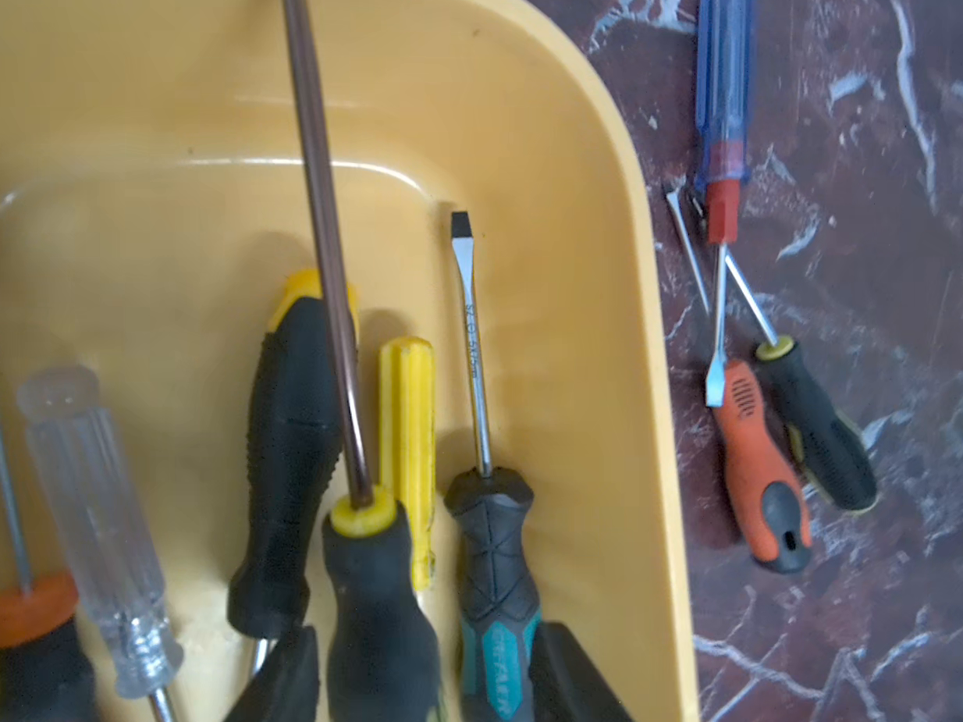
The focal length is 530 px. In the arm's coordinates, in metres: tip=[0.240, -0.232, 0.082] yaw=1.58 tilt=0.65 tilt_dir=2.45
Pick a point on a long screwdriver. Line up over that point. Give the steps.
Long screwdriver: at (364, 523)
Going straight down, the gripper lands at: (412, 633)
Gap right in the picture ≈ -0.007 m
Gap up in the picture ≈ 0.019 m
Picture right, in the arm's axes = (cos(yaw), sin(yaw)) = (cos(1.58), sin(1.58)) = (-0.009, 1.000)
Picture up, in the arm's axes = (-sin(yaw), cos(yaw)) = (-1.000, -0.009)
Move = gap right · picture right + gap up · picture up = -0.007 · (-0.009, 1.000) + 0.019 · (-1.000, -0.009) = (-0.019, -0.007) m
Target = tip + move = (0.240, -0.232) + (-0.019, -0.007) = (0.221, -0.239) m
Distance to move = √((-0.019)² + (-0.007)²) = 0.02025 m
Lined up already (within 0.02 m)? 0.02025 ≥ 0.02, so no
